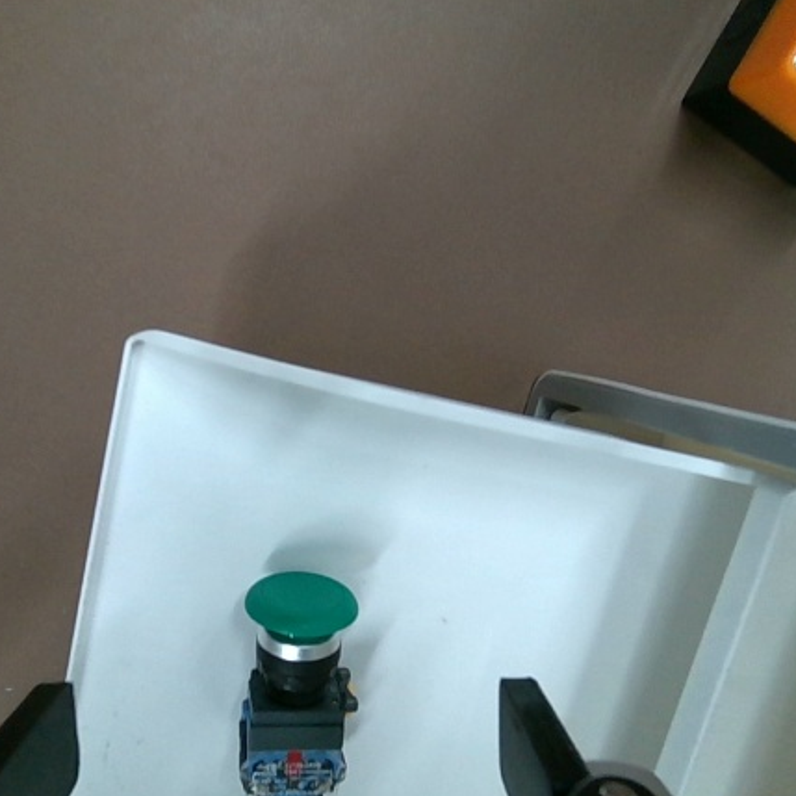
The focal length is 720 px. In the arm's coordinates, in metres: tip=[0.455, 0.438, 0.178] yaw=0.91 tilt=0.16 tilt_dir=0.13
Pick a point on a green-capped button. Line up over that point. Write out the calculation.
Green-capped button: at (299, 609)
Where the gripper would land: (271, 539)
Gap right in the image: about 0.008 m
Gap up in the image: about -0.015 m
Image right, in the arm's axes = (cos(yaw), sin(yaw)) = (cos(0.91), sin(0.91)) = (0.614, 0.790)
Image up, in the arm's axes = (-sin(yaw), cos(yaw)) = (-0.790, 0.614)
Move = gap right * image right + gap up * image up = 0.008 * (0.614, 0.790) + (-0.015) * (-0.790, 0.614) = (0.017, -0.003) m
Goal = tip + move = (0.455, 0.438) + (0.017, -0.003) = (0.472, 0.435) m
Distance to move = sqrt(0.017^2 + (-0.003)^2) = 0.017 m
Lined up to begin with (within 0.02 m)? 0.017 < 0.02, so yes
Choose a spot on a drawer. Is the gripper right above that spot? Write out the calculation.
Drawer: at (115, 522)
Where the gripper would land: (271, 539)
Gap right in the image: about -0.053 m
Gap up in the image: about 0.009 m
Image right, in the arm's axes = (cos(yaw), sin(yaw)) = (cos(0.91), sin(0.91)) = (0.614, 0.790)
Image up, in the arm's axes = (-sin(yaw), cos(yaw)) = (-0.790, 0.614)
Move = gap right * image right + gap up * image up = -0.053 * (0.614, 0.790) + 0.009 * (-0.790, 0.614) = (-0.040, -0.036) m
Goal = tip + move = (0.455, 0.438) + (-0.040, -0.036) = (0.415, 0.402) m
Distance to move = sqrt((-0.040)^2 + (-0.036)^2) = 0.054 m
Lined up (within 0.02 m)? 0.054 >= 0.02, so no
